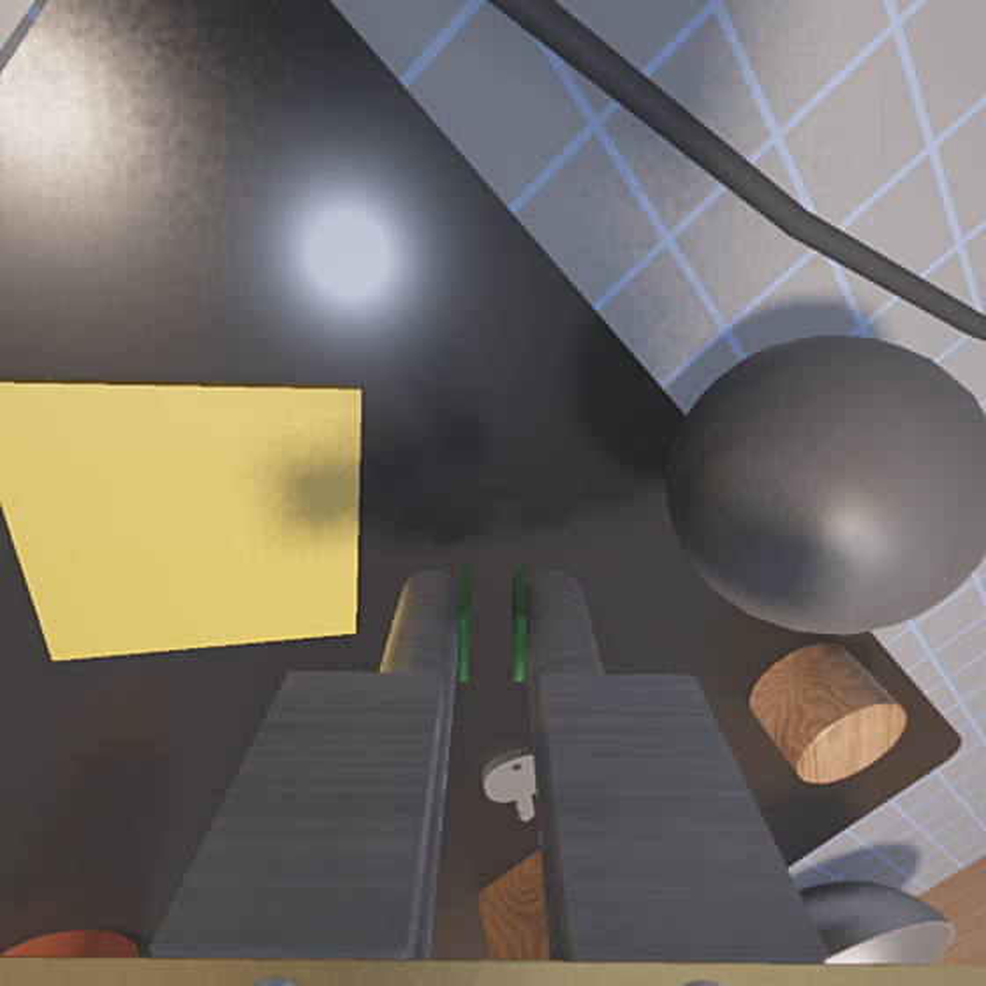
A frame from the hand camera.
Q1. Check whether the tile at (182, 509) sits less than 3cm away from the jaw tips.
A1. No

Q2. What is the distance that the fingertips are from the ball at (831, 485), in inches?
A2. About 2.8in

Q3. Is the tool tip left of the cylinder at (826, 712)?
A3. Yes

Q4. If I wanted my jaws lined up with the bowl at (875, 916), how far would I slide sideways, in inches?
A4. 8.1in right

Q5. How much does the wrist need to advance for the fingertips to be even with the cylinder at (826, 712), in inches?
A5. About 2.2in

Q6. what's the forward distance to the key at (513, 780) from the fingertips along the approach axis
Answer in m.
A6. About 0.057m

